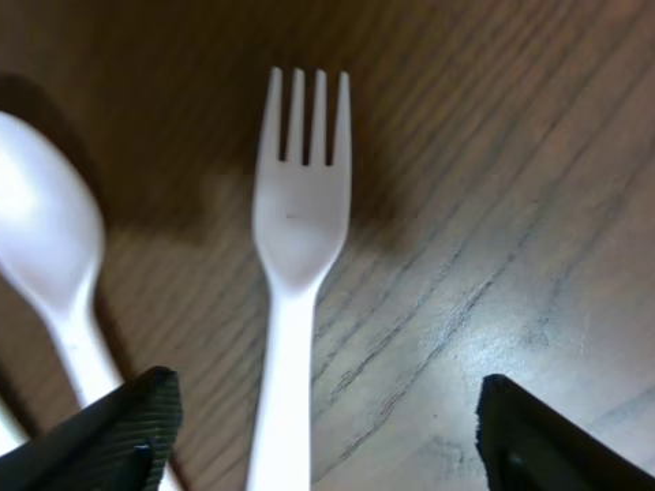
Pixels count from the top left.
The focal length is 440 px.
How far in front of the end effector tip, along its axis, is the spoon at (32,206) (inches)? Roughly 1.6 in.
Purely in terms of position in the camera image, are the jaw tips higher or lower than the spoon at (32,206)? Lower.
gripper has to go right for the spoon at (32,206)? No.
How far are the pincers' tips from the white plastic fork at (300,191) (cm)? Roughly 5.7 cm.
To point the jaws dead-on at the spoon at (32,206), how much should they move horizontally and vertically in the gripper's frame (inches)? Left 3.2 in, up 1.2 in.
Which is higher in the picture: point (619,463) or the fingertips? The fingertips.
